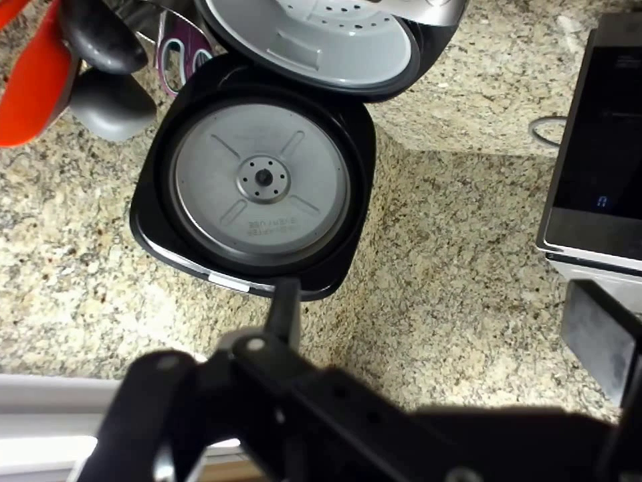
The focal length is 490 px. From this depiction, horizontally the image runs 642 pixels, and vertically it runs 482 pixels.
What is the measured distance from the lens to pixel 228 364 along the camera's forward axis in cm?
11.3

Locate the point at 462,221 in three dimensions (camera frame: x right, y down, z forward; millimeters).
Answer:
(329, -46, 1130)

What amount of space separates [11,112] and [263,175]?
0.232 meters

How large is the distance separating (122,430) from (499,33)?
674mm

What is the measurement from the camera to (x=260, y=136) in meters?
0.542

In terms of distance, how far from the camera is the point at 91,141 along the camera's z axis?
2.044ft

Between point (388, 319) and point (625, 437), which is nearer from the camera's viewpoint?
point (625, 437)

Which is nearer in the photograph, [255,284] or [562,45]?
[255,284]

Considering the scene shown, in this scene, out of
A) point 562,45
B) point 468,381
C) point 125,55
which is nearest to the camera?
point 125,55

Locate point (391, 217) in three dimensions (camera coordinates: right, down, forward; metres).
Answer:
(0.179, -0.058, 1.235)

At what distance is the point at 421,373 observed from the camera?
3.697 feet

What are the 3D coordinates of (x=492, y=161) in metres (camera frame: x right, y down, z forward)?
(0.393, -0.183, 1.111)

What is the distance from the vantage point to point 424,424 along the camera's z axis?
3.27 inches

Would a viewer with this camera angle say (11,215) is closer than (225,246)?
No

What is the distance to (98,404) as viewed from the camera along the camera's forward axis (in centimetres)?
62.8

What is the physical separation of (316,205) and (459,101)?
474 mm

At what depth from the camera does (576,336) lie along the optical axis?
0.485 ft

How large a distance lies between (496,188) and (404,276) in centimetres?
29.8

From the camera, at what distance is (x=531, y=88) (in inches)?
29.38

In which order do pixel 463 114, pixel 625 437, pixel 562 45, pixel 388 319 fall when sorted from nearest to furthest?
pixel 625 437
pixel 562 45
pixel 463 114
pixel 388 319

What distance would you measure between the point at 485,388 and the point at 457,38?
716 mm

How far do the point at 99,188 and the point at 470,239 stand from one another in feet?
2.582

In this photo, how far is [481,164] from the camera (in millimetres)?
1124
